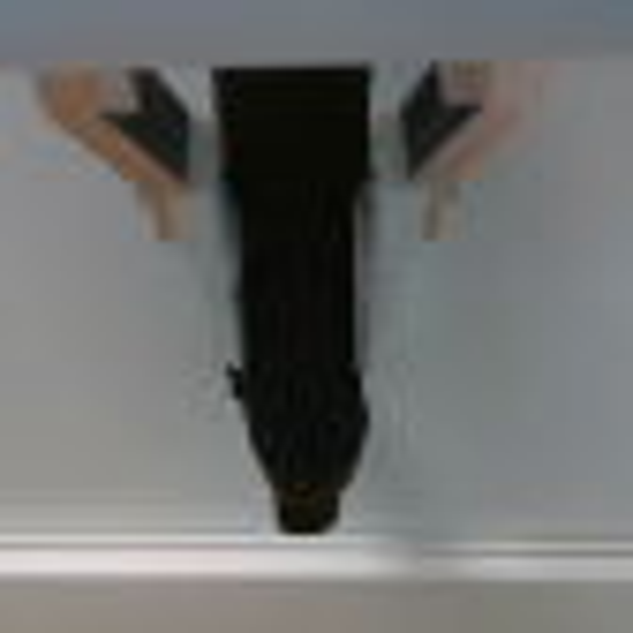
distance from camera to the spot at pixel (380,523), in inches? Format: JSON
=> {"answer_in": 18.3}
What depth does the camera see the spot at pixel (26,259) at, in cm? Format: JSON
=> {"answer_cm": 35.3}
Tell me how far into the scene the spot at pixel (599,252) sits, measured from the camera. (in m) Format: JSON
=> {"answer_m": 0.361}
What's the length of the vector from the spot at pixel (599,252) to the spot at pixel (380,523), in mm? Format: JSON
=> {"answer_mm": 204}
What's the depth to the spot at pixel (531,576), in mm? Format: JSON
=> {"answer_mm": 461}
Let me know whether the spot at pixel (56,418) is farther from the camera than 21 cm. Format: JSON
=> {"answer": true}
